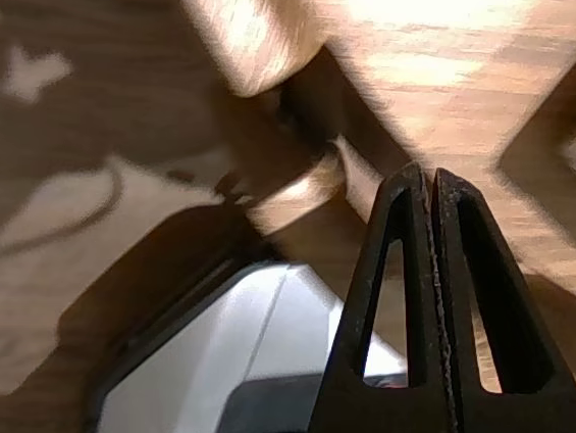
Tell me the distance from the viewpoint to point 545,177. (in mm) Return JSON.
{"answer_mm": 148}

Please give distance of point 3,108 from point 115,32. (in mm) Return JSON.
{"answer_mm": 138}

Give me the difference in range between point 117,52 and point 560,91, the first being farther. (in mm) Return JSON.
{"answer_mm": 567}

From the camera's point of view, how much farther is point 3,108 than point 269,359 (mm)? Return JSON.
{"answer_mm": 191}

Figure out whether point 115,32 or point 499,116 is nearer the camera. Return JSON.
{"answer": "point 499,116"}

